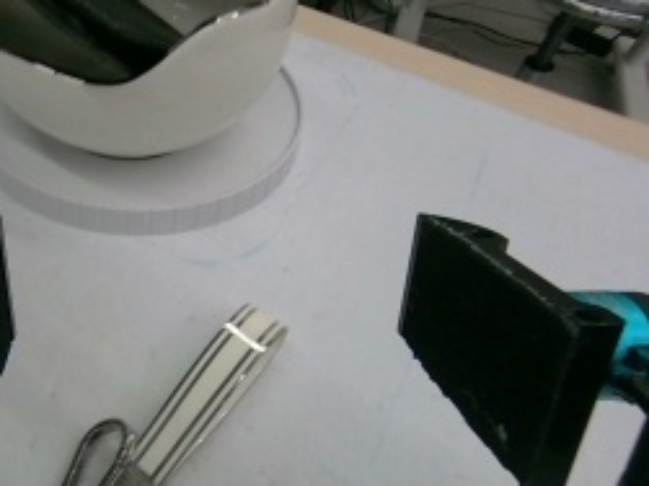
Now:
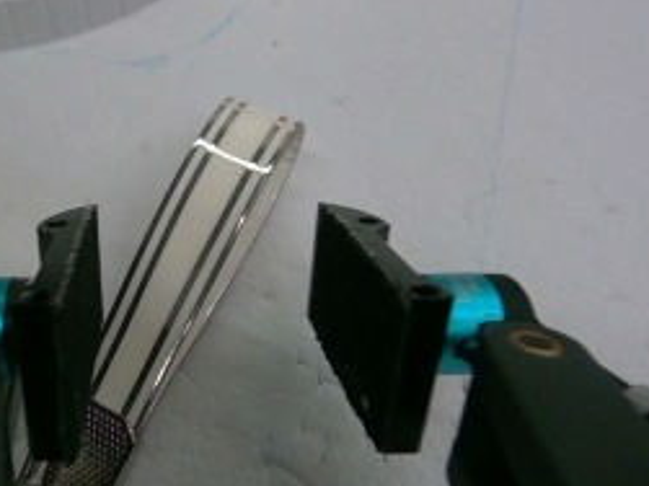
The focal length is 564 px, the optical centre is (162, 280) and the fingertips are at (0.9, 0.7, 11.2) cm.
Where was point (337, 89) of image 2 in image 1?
[317, 307]
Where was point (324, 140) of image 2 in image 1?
[302, 339]
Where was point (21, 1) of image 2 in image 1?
[136, 212]
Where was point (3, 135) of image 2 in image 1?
[105, 290]
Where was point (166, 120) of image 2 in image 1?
[208, 304]
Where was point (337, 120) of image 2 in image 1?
[313, 327]
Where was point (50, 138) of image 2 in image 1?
[134, 299]
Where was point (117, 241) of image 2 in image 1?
[164, 375]
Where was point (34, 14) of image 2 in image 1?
[141, 220]
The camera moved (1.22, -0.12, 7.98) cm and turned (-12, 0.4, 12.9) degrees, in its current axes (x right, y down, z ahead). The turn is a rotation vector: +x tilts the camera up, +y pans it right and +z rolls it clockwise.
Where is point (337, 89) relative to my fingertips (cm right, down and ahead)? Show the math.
Match in image 1: (317, 307)
Lens distortion: small
With the camera's turn undone = (317, 307) rotated by (12, -0.4, -12.9) degrees = (304, 153)
Disparity in y = 153 − 89 = 64 px
Pixels from centre = 153 − 280 = -127 px
Depth = (focal length × move down − pixels from centre × move ahead) ÷ disparity = (564 × (-0.12) − (-127) × 7.98) ÷ 64 = (-67.68 − (-1013.46)) ÷ 64 = 945.78 ÷ 64 = 14.8 cm
Right of the camera = (x − centre x) × depth ÷ focal length = (337 − 162) × 14.8 ÷ 564 = 4.6 cm
Down from the camera = (y − centre y) × depth ÷ focal length = (89 − 280) × 14.8 ÷ 564 = -5.0 cm
From the fingertips = (right, down, depth) − fingertips = (4.6, -5.0, 14.8) − (0.9, 0.7, 11.2) = (3.7, -5.7, 3.6) cm
Between the fingers? no
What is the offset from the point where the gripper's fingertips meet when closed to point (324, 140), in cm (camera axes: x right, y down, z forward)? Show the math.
Match in image 1: (302, 339)
Lens distortion: small
With the camera's turn undone = (302, 339) rotated by (12, -0.4, -12.9) degrees = (295, 189)
Disparity in y = 189 − 140 = 49 px
Pixels from centre = 189 − 280 = -91 px
Depth = (focal length × move down − pixels from centre × move ahead) ÷ disparity = (564 × (-0.12) − (-91) × 7.98) ÷ 49 = (-67.68 − (-726.18)) ÷ 49 = 658.5 ÷ 49 = 13.4 cm
Right of the camera = (x − centre x) × depth ÷ focal length = (324 − 162) × 13.4 ÷ 564 = 3.8 cm
Down from the camera = (y − centre y) × depth ÷ focal length = (140 − 280) × 13.4 ÷ 564 = -3.3 cm
From the fingertips = (right, down, depth) − fingertips = (3.8, -3.3, 13.4) − (0.9, 0.7, 11.2) = (2.9, -4.0, 2.2) cm
Between the fingers? no
